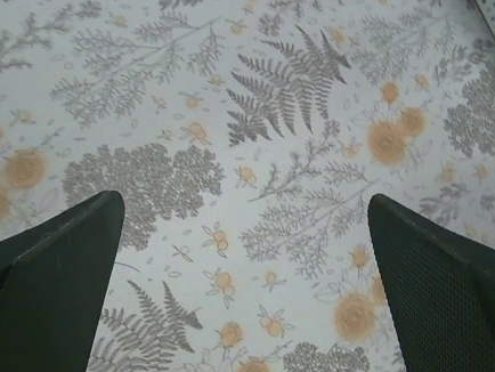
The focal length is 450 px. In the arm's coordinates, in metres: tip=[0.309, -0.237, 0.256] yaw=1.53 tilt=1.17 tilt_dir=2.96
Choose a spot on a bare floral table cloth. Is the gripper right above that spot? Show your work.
Bare floral table cloth: pixel (120, 31)
Going straight down, the gripper lands at: (153, 243)
Offset right in the image ~ -0.040 m
Offset up in the image ~ 0.182 m
Image right, in the arm's axes = (cos(yaw), sin(yaw)) = (cos(1.53), sin(1.53)) = (0.041, 0.999)
Image up, in the arm's axes = (-sin(yaw), cos(yaw)) = (-0.999, 0.041)
Move = offset right * image right + offset up * image up = -0.040 * (0.041, 0.999) + 0.182 * (-0.999, 0.041) = (-0.183, -0.032) m
New position = tip + move = (0.309, -0.237) + (-0.183, -0.032) = (0.126, -0.269) m
Distance to move = sqrt((-0.183)**2 + (-0.032)**2) = 0.186 m
Lined up (within 0.02 m)? 0.186 >= 0.02, so no
